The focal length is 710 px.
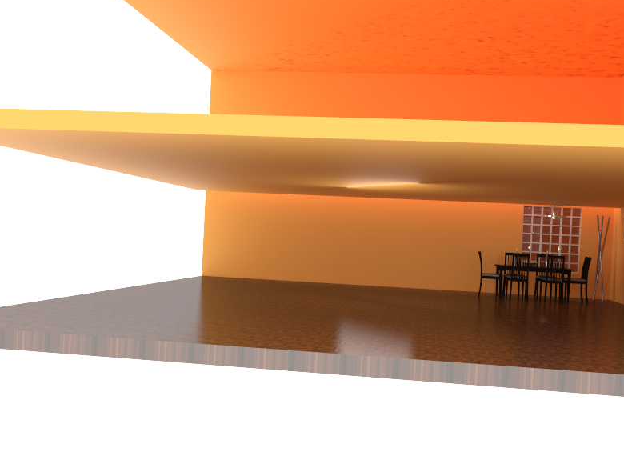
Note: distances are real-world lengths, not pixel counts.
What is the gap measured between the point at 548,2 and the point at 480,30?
1.54 meters

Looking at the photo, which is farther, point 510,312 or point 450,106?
point 450,106

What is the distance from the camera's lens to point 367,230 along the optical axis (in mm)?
14019

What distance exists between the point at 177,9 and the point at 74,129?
5237mm

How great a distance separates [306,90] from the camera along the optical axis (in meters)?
14.2

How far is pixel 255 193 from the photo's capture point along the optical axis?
47.2ft

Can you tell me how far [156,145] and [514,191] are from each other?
18.4 feet

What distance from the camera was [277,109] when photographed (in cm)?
1433

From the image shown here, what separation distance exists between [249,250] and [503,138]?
9408 mm

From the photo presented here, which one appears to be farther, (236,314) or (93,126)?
(236,314)

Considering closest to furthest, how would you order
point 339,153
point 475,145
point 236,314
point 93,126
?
point 475,145 < point 93,126 < point 339,153 < point 236,314

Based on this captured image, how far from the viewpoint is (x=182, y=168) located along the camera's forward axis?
9.20 metres

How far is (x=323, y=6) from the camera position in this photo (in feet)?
33.3

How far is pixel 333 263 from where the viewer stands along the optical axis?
1412 centimetres

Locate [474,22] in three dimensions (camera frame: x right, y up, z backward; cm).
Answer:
(240, 312, -1045)

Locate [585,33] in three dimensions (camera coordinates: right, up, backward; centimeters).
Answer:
(413, 303, -1069)

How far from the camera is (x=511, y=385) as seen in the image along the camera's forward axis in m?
5.43

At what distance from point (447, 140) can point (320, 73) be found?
9.06 m

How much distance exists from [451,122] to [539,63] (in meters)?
7.97

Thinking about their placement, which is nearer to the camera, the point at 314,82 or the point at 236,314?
the point at 236,314

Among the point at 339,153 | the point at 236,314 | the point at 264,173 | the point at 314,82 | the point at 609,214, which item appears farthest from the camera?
the point at 314,82

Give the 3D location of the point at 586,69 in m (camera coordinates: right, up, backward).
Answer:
(4.97, 2.99, -12.81)

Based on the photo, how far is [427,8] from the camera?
9.96 m
